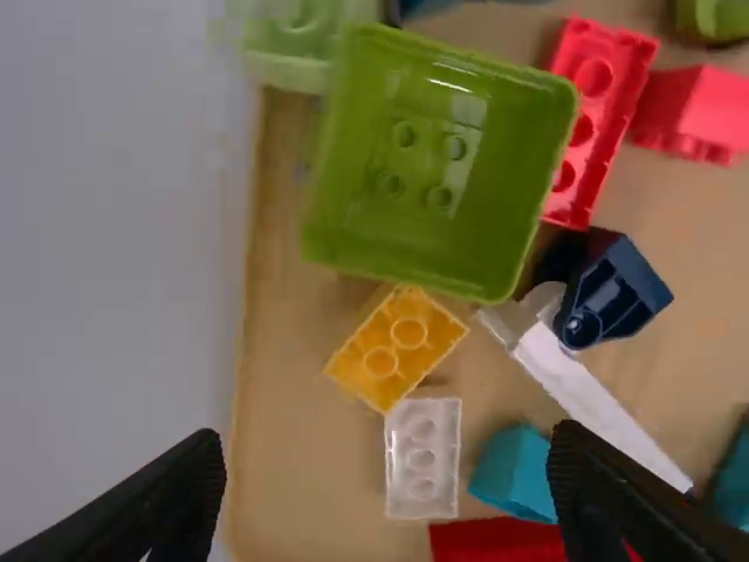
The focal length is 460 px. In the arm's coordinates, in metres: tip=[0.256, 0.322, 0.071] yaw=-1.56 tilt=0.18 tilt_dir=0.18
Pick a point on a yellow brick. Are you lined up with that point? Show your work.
Yellow brick: at (399, 347)
Going straight down, the gripper lands at: (392, 323)
Offset right in the picture ≈ 0.003 m
Offset up in the picture ≈ -0.009 m
Picture right, in the arm's axes = (cos(yaw), sin(yaw)) = (cos(-1.56), sin(-1.56)) = (0.011, -1.000)
Picture up, in the arm's axes = (-sin(yaw), cos(yaw)) = (1.000, 0.011)
Move = offset right × picture right + offset up × picture up = 0.003 × (0.011, -1.000) + (-0.009) × (1.000, 0.011) = (-0.009, -0.003) m
New position = tip + move = (0.256, 0.322) + (-0.009, -0.003) = (0.247, 0.319) m
Distance to move = √((-0.009)² + (-0.003)²) = 0.009 m
Lined up (within 0.02 m)? 0.009 < 0.02, so yes
